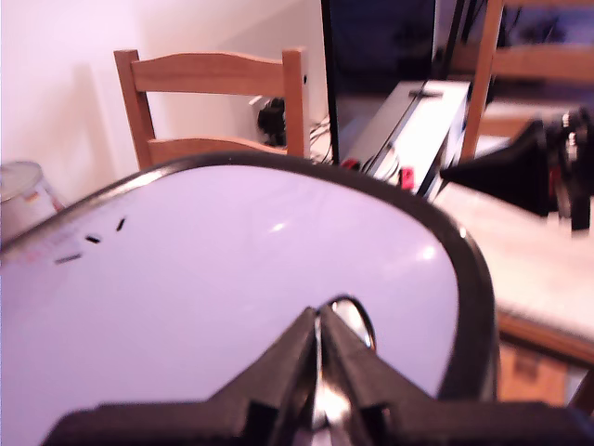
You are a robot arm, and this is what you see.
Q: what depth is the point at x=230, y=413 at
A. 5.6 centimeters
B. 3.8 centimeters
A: A
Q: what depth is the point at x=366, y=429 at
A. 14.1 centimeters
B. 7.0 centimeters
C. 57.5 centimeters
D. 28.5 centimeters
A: B
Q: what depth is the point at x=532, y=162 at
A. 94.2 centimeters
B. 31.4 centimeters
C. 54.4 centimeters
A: B
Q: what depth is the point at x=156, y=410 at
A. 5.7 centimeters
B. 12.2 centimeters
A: A
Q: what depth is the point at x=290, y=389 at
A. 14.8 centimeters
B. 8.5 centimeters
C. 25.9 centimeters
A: B
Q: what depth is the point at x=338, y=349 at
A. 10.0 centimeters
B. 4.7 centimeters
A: A
